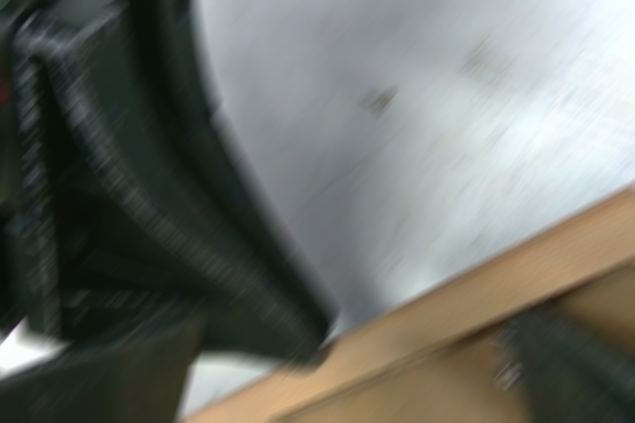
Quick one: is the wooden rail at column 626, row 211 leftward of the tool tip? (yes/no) No
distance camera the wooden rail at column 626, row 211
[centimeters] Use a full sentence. In this image, the depth of the wooden rail at column 626, row 211 is roughly 12.7 centimetres.
